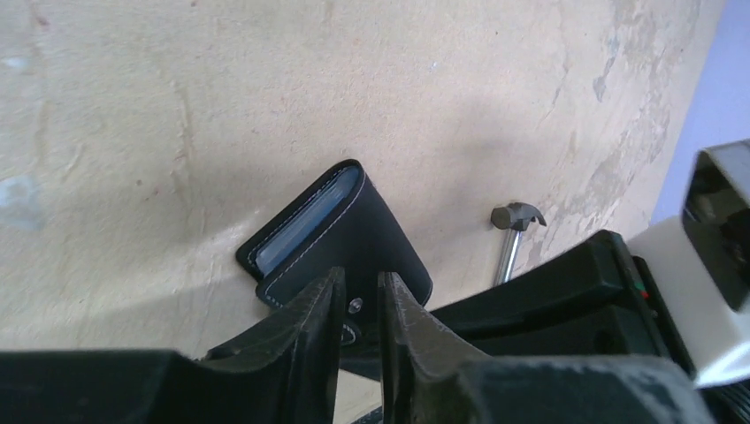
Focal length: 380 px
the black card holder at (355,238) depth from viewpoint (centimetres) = 19
